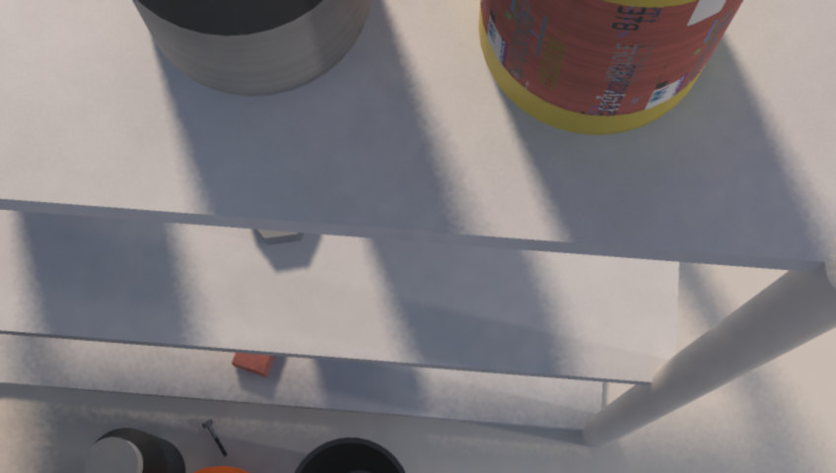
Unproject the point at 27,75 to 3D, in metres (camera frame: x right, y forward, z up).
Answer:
(-0.100, 0.322, 0.041)

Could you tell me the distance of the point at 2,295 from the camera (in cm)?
56.0

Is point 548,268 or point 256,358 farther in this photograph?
point 256,358

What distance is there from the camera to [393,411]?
2.597ft

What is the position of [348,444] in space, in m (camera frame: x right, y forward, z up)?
(-0.039, 0.706, -0.117)

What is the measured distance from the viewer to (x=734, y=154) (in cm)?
31.5

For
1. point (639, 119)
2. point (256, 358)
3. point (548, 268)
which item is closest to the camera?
point (639, 119)

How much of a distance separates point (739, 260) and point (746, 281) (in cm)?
52.5

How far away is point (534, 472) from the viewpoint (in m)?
0.794

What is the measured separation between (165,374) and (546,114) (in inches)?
21.13

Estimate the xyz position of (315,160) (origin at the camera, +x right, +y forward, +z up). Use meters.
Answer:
(-0.026, 0.316, 0.019)

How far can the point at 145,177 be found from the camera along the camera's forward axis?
31.5cm

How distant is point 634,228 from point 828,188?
5.0 centimetres

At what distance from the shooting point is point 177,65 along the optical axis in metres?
0.317

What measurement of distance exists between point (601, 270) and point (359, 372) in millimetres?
275

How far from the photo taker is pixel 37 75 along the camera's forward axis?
0.322 metres

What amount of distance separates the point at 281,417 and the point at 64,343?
14.7cm

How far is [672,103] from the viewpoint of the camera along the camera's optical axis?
1.026 ft

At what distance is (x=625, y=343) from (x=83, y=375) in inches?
15.49

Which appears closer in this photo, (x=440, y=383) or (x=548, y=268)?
(x=548, y=268)

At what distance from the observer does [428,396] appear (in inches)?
31.25

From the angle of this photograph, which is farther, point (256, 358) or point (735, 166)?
point (256, 358)

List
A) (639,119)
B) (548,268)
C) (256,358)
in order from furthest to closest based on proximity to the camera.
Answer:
(256,358)
(548,268)
(639,119)
